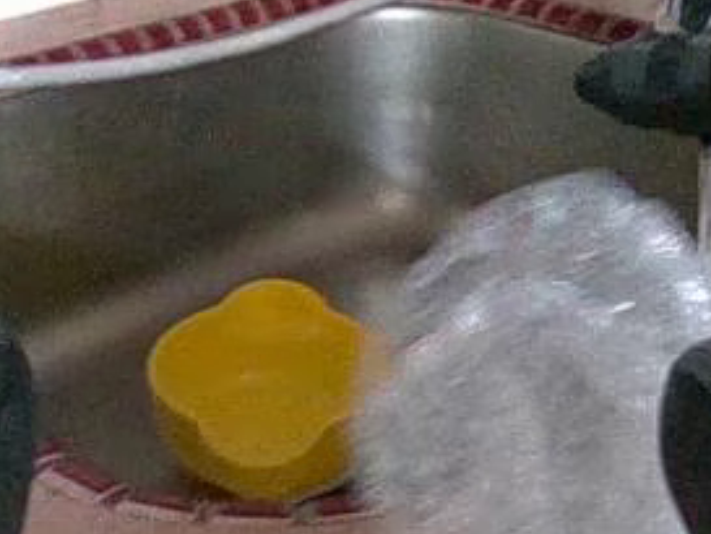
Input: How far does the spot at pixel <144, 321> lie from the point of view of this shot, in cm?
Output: 54.8 centimeters
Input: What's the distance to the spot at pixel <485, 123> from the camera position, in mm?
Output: 641 millimeters
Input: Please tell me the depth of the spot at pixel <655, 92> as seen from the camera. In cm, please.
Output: 31.1 centimeters
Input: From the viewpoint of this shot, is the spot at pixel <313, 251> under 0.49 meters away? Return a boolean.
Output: false
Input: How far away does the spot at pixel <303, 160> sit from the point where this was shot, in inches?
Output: 24.6 inches
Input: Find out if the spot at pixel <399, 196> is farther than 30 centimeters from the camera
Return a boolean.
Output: true
